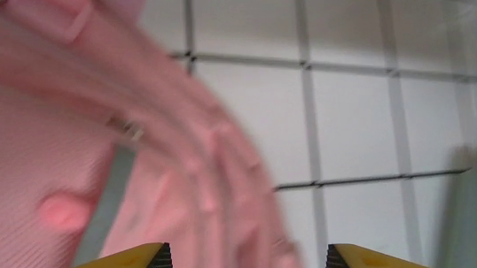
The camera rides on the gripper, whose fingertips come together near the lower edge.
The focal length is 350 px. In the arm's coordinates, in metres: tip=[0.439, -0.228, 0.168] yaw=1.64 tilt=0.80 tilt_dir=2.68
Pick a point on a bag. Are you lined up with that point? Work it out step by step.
Bag: pixel (100, 153)
Going straight down, the gripper lands at: (148, 232)
Error right in the picture ≈ -0.029 m
Error up in the picture ≈ 0.043 m
Picture right, in the arm's axes = (cos(yaw), sin(yaw)) = (cos(1.64), sin(1.64)) = (-0.069, 0.998)
Picture up, in the arm's axes = (-sin(yaw), cos(yaw)) = (-0.998, -0.069)
Move = error right × picture right + error up × picture up = -0.029 × (-0.069, 0.998) + 0.043 × (-0.998, -0.069) = (-0.041, -0.032) m
Goal = tip + move = (0.439, -0.228) + (-0.041, -0.032) = (0.398, -0.260) m
Length of the move = √((-0.041)² + (-0.032)²) = 0.052 m
Lined up (within 0.02 m)? 0.052 ≥ 0.02, so no
